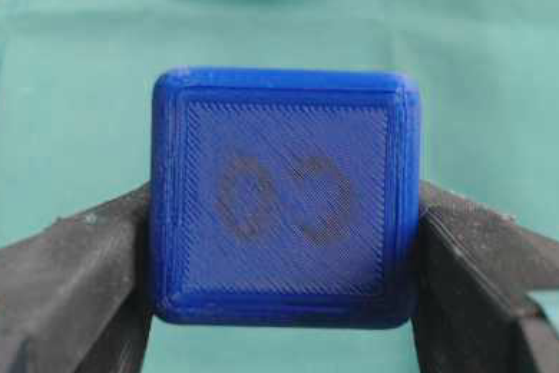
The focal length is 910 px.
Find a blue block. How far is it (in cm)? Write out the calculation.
Position in the image: (241, 243)
Opposite edges: (153, 195), (418, 201)
Apparent size = sqrt((418 - 153)^2 + (201 - 195)^2) = 265 px
Actual size ≈ 4.4 cm
Depth = focal length * actual size / apparent size = 910 * 4.4 / 265 = 15.1 cm
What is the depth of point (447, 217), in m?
0.142
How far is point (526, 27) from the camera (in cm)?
57.2
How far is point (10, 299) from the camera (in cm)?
10.2
